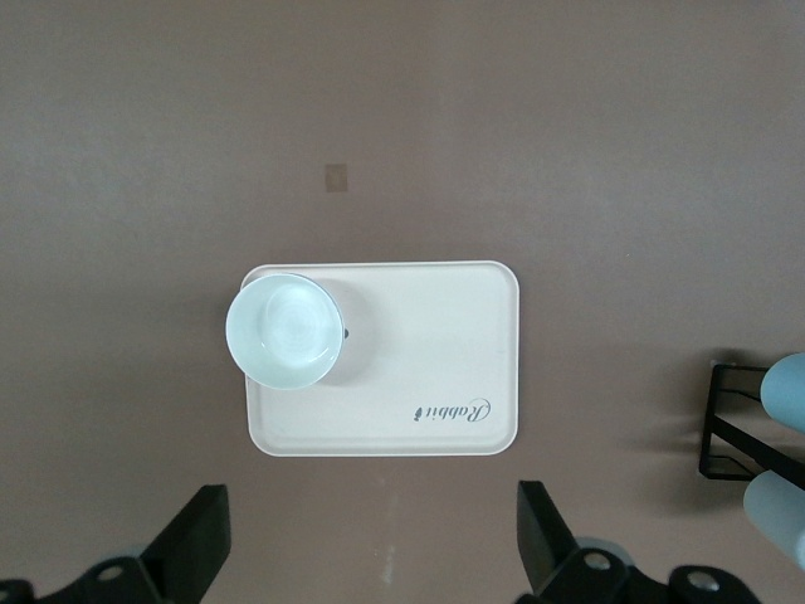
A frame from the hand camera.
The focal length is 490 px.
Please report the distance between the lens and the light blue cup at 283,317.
The light blue cup at 283,317 appears at a camera distance of 53.0 centimetres.
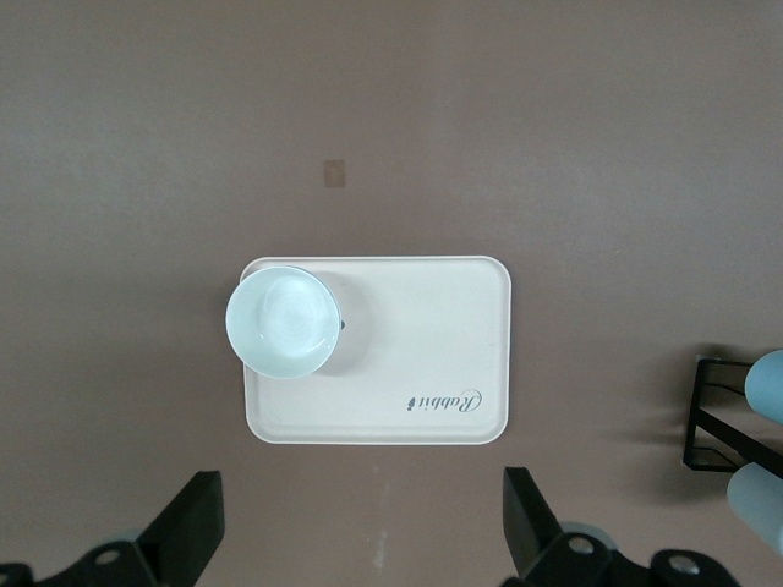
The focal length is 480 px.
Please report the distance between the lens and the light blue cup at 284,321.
The light blue cup at 284,321 appears at a camera distance of 53.2 centimetres.
